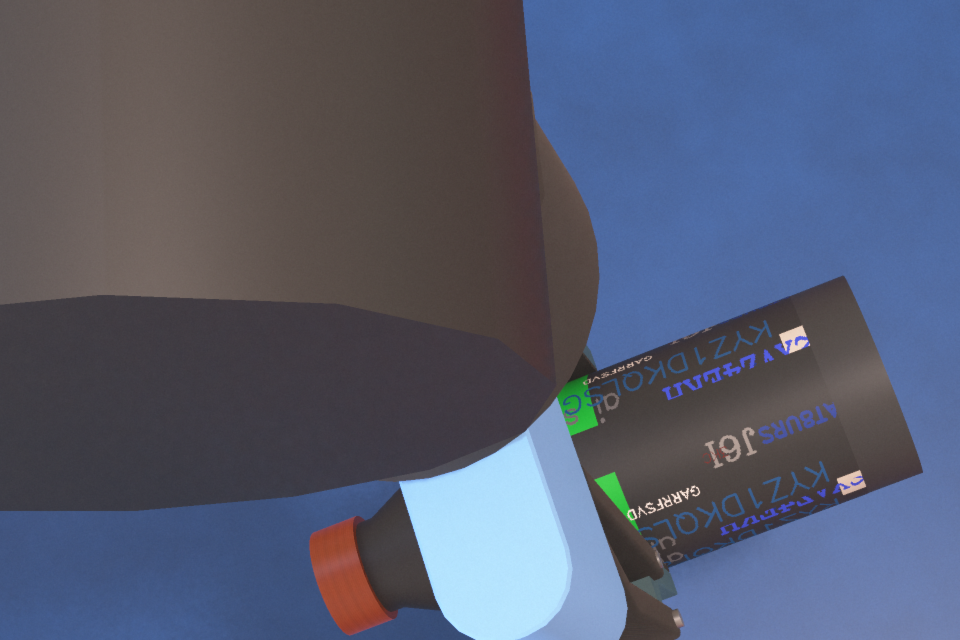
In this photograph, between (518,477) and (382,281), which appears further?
(518,477)

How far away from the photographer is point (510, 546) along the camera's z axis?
0.33m

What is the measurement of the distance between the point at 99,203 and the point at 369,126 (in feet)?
0.10

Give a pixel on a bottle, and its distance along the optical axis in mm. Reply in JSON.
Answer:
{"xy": [686, 446], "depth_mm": 489}

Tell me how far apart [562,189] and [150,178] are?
5.67 inches

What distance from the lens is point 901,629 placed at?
69.4 cm

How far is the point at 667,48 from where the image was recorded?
76.3 centimetres

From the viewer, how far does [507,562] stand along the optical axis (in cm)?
33.3

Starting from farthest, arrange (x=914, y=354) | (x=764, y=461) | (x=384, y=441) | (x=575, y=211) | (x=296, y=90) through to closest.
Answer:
(x=914, y=354)
(x=764, y=461)
(x=575, y=211)
(x=384, y=441)
(x=296, y=90)

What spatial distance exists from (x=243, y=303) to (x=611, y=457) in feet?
1.05

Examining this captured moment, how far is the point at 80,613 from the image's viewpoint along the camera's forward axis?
0.72 meters

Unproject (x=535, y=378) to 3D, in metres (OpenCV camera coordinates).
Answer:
(0.006, 0.006, 0.213)

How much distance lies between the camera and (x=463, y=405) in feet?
0.73

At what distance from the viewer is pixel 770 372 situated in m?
0.49

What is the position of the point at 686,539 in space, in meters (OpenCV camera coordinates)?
(0.053, 0.057, 0.498)

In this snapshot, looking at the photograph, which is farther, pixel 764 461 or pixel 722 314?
pixel 722 314

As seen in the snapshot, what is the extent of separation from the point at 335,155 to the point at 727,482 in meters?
0.32

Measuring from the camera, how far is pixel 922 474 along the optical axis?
2.325ft
